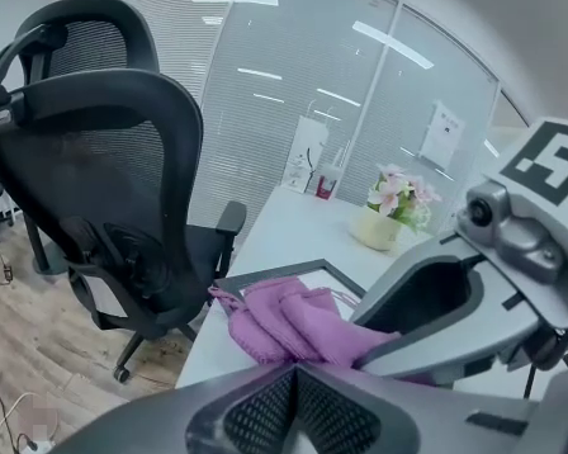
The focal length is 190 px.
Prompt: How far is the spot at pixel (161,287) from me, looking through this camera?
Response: about 45.1 centimeters

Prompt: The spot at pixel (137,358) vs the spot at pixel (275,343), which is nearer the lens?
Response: the spot at pixel (275,343)

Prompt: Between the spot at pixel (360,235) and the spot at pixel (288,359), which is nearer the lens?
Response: the spot at pixel (288,359)

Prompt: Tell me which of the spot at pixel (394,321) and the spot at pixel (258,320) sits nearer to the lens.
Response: the spot at pixel (258,320)

